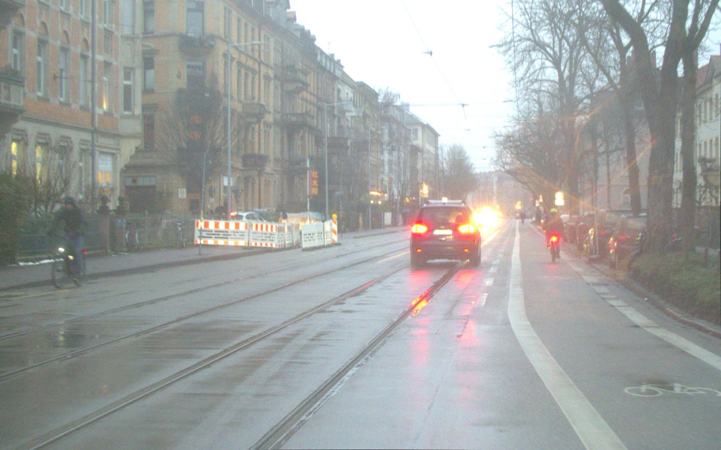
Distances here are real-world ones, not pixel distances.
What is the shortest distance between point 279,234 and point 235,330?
4.16 metres

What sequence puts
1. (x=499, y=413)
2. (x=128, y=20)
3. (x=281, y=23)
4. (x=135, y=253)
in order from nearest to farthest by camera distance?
(x=499, y=413) → (x=135, y=253) → (x=281, y=23) → (x=128, y=20)

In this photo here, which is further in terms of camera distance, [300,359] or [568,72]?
[300,359]

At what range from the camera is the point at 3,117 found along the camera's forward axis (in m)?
45.9

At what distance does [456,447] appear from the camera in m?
8.08

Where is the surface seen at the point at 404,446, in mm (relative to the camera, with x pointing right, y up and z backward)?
(301, -1440, -8256)

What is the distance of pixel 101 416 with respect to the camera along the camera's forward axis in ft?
31.2

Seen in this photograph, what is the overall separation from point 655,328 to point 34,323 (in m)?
8.20

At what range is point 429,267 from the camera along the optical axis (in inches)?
1349

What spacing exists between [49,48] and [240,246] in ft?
35.2

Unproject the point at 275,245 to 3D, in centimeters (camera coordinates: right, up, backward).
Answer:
(-332, -98, -5183)

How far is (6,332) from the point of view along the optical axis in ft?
52.3

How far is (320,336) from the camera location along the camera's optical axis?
50883mm

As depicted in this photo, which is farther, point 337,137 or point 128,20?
point 128,20

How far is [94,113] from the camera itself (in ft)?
183

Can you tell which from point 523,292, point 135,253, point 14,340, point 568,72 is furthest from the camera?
point 135,253

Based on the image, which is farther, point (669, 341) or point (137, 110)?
point (137, 110)

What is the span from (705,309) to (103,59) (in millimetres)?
42492

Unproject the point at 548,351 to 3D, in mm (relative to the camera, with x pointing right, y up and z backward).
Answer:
(2045, -1404, -13817)

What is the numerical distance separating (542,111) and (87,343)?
1378cm

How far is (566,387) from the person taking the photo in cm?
1115

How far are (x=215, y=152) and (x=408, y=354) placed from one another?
124ft

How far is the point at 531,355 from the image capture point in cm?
1348
